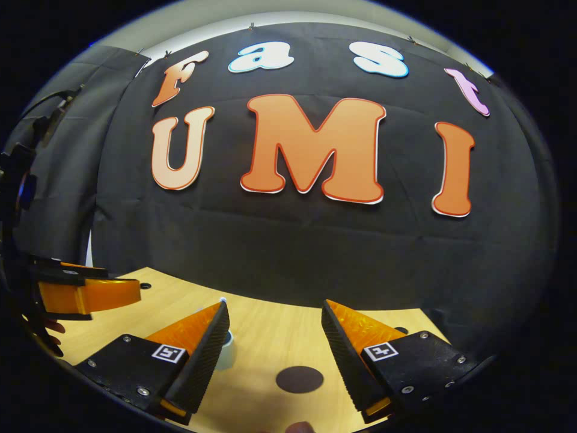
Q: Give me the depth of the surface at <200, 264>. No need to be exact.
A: The surface at <200, 264> sits 58 cm from the camera.
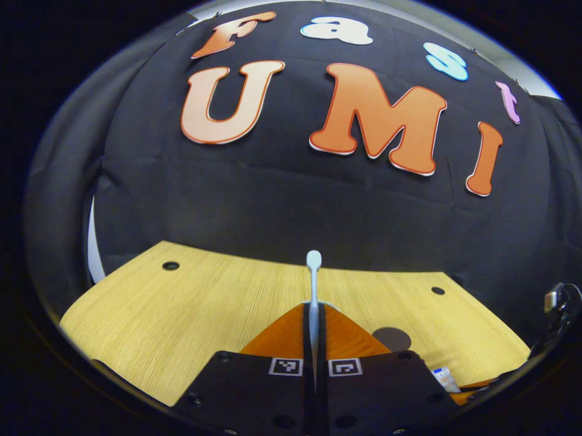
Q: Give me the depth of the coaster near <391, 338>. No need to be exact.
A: The coaster near <391, 338> sits 30 cm from the camera.
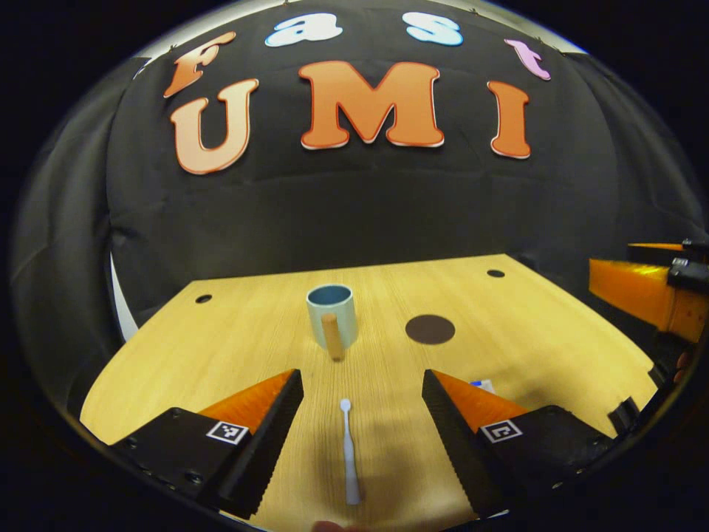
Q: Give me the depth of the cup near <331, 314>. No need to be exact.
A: The cup near <331, 314> sits 34 cm from the camera.
